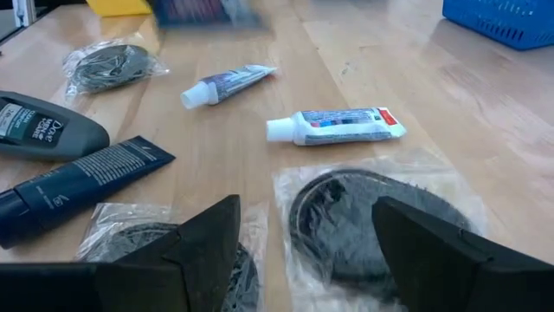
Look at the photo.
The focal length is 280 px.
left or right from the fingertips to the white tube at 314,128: Right
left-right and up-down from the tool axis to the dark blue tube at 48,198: Left: 0.140m, down: 0.020m
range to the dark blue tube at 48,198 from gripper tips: 0.148m
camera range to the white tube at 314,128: 0.199m
